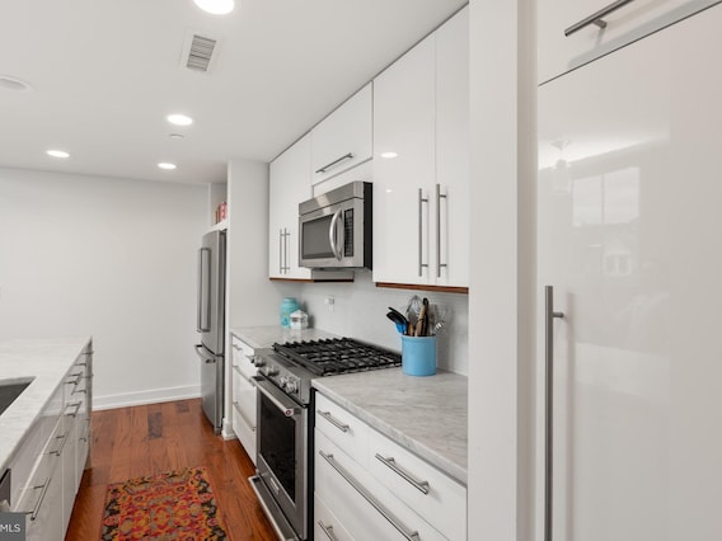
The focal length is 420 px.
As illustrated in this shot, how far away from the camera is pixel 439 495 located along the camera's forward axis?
1124mm

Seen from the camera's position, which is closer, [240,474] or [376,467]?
[376,467]

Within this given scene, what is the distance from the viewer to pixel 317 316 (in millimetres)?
3414

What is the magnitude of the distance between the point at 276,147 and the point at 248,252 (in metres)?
0.91

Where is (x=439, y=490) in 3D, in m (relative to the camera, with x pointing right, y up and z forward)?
(0.21, -0.59, 1.12)

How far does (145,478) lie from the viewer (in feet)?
9.05

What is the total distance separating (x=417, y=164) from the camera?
1.74 m

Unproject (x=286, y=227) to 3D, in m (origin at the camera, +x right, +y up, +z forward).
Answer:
(-0.57, 0.33, 3.16)

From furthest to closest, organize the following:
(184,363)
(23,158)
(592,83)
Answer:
(184,363) → (23,158) → (592,83)

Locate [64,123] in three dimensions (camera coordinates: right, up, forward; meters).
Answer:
(-1.90, 0.94, 2.59)

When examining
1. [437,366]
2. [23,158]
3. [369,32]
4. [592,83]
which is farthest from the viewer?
[23,158]

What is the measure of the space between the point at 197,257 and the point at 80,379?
85.3 inches

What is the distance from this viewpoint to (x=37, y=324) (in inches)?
154

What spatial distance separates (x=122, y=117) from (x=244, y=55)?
1184 millimetres

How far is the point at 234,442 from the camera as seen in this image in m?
3.37

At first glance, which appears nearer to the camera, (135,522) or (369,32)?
(369,32)

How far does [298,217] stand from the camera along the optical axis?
2.95m

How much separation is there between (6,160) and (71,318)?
5.04 feet

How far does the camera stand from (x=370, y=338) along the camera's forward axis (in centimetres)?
267

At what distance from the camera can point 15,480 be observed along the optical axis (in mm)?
1196

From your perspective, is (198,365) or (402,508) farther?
(198,365)

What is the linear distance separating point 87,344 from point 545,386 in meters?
2.85

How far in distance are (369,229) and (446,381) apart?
0.81 m
